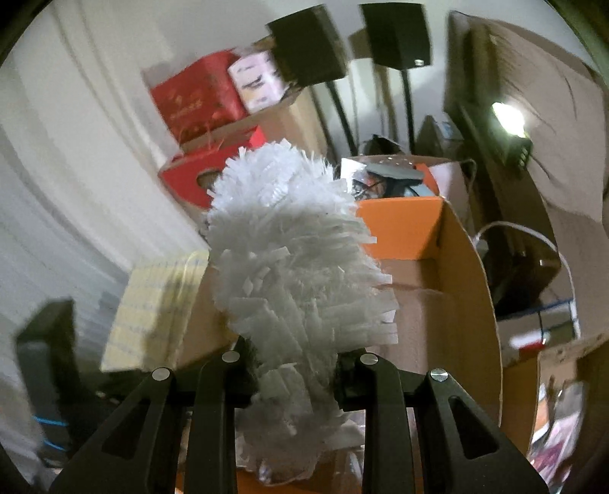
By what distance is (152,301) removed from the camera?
367 millimetres

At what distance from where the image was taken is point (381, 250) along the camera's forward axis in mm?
260

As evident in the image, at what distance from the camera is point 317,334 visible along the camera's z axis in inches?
2.91

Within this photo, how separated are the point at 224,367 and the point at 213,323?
0.17 meters

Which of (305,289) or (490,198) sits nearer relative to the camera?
(305,289)

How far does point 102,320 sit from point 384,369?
0.75m

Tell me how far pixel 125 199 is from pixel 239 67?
17.18 inches

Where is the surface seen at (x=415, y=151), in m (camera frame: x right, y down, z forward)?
(0.451, -0.391, 0.769)

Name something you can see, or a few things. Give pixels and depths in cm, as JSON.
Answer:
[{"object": "orange box", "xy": [472, 274], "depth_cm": 15.5}, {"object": "white duster", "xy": [297, 258], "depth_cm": 8.6}]

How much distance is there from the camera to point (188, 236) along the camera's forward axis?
0.64 meters

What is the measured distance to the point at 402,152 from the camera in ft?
2.35

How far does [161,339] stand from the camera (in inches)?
12.31

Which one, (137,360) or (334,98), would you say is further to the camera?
(334,98)

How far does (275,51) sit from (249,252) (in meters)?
0.71

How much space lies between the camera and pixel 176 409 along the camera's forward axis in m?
0.06

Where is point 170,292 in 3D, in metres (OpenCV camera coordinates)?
(-0.226, 0.070, 0.365)

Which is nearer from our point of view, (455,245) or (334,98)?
(455,245)

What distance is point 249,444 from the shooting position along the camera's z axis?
0.216 feet
